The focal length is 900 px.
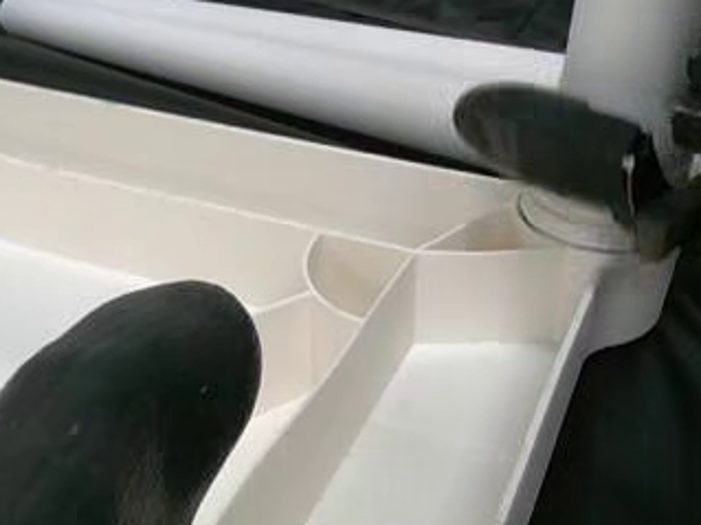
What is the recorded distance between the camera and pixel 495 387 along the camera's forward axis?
266 mm

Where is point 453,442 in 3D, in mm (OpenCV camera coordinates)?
(29, 50, 248)

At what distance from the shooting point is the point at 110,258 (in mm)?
313

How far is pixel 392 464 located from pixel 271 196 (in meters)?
0.127

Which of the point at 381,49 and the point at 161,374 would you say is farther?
the point at 381,49

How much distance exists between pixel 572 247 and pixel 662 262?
1.28 inches

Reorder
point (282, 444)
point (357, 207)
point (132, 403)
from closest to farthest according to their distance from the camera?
point (132, 403), point (282, 444), point (357, 207)

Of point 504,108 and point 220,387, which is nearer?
point 220,387

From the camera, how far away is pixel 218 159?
0.334 metres

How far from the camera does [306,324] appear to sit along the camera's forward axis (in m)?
0.262

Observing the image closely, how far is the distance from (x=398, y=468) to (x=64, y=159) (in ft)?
0.657

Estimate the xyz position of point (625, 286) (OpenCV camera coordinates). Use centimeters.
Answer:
(8.5, 0.8, 27.2)

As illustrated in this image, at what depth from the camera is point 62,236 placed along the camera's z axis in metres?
0.319

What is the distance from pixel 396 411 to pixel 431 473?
0.083ft

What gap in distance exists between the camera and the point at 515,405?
0.850 ft

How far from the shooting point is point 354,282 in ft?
0.921

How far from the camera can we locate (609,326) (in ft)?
0.923

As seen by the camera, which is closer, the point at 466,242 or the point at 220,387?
the point at 220,387

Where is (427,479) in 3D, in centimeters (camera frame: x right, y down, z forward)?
(2.1, 5.8, 23.8)

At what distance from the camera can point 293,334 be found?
10.25 inches

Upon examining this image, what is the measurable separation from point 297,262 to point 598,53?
11.0 cm

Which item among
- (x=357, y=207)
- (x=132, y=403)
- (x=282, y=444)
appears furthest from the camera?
(x=357, y=207)

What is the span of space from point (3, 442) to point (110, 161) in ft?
0.977
